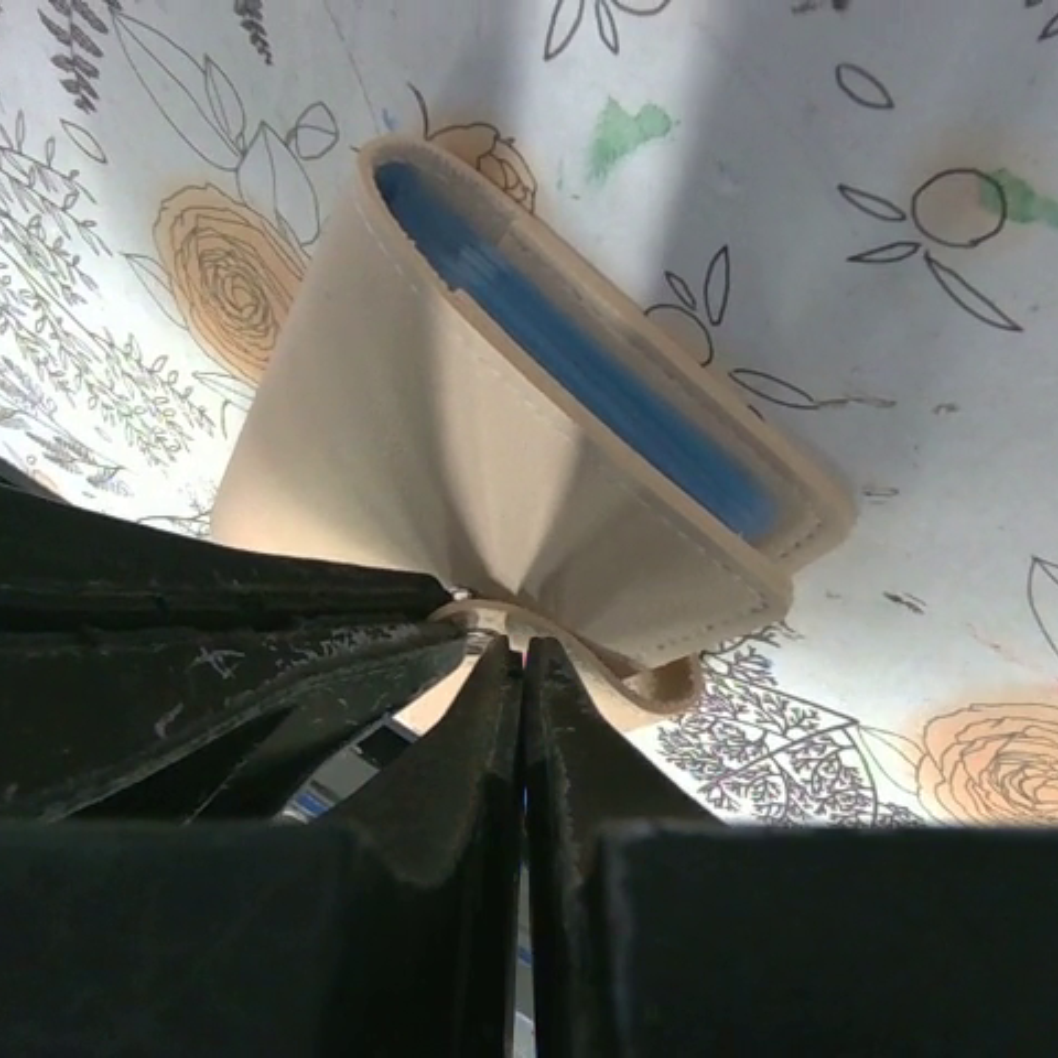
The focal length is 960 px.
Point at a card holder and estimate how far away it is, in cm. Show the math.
Location: (492, 441)
Opposite edges: (285, 327), (832, 546)
Size in the image = √((832 - 285)² + (546 - 327)²) = 589 px
Physical size ≈ 8.3 cm
Distance = focal length × physical size / size in the image = 960 × 8.3 / 589 = 13.5 cm
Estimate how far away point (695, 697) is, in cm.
15.6
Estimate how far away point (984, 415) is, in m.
0.103
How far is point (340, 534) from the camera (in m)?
0.154
